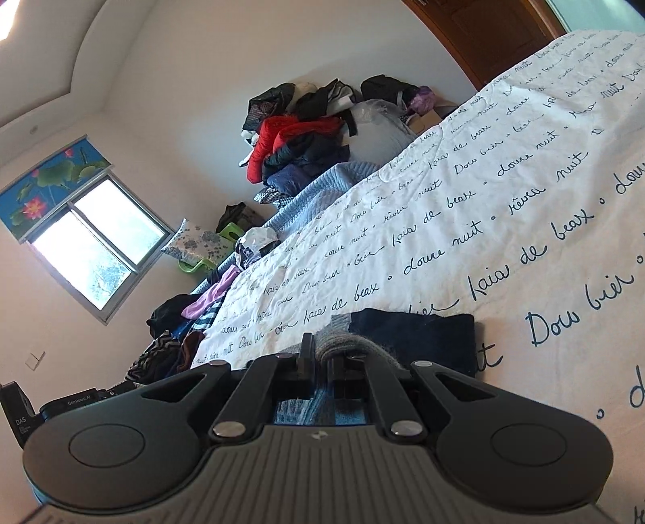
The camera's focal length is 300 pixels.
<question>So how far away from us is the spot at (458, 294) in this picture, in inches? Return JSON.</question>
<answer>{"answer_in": 8.9}</answer>
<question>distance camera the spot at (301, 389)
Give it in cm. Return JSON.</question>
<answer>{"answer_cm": 9.0}</answer>
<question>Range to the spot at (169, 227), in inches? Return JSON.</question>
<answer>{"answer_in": 102.5}</answer>
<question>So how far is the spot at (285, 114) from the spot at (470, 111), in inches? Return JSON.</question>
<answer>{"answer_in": 63.3}</answer>
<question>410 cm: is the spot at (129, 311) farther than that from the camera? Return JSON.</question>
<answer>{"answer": false}</answer>
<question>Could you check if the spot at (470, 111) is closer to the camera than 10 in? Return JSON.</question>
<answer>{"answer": false}</answer>
